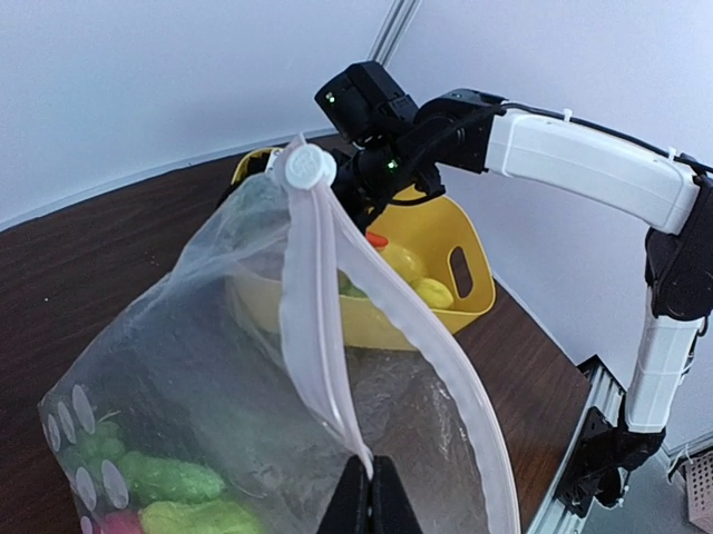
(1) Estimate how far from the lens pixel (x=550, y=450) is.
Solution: 45.9 cm
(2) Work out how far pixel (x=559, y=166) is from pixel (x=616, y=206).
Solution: 5.7 cm
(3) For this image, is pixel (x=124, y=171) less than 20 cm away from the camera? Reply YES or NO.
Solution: NO
